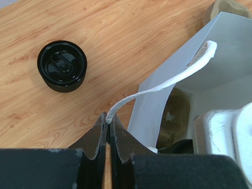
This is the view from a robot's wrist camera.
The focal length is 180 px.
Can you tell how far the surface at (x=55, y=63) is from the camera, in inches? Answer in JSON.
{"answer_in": 12.9}
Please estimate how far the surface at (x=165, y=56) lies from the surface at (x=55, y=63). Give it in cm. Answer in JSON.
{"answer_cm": 26.7}
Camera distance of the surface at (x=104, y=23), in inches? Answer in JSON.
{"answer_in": 17.2}
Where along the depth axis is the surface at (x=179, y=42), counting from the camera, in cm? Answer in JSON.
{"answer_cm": 47.2}
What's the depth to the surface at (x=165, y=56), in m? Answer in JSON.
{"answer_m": 0.454}
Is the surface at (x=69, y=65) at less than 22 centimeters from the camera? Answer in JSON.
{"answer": false}
